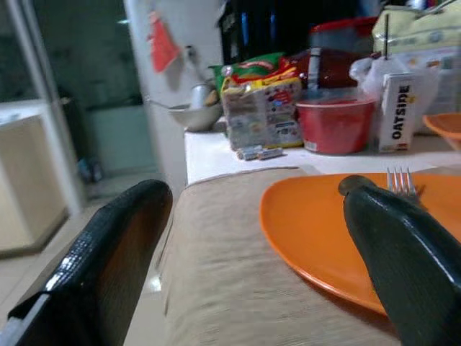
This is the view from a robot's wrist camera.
Question: In this picture, how far from the camera is the carton in mm? A rough figure will do.
Answer: 427 millimetres

Question: The carton: how long in mm? A rough figure will do.
Answer: 114 millimetres

